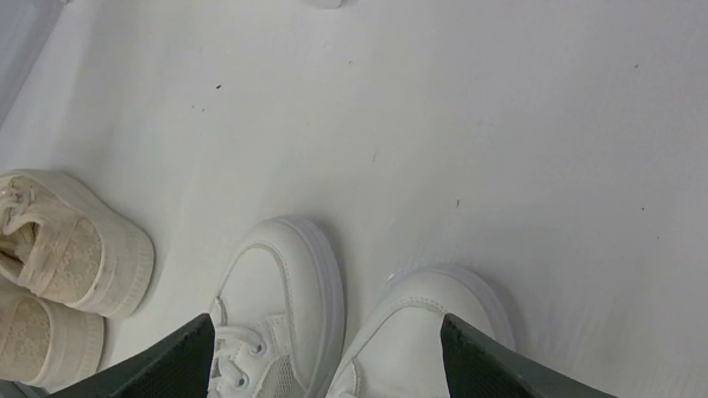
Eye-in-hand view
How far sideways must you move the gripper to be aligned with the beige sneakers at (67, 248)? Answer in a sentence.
It comes to 19.3 cm to the left.
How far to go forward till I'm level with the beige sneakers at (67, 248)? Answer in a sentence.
That'd be 14.9 cm.
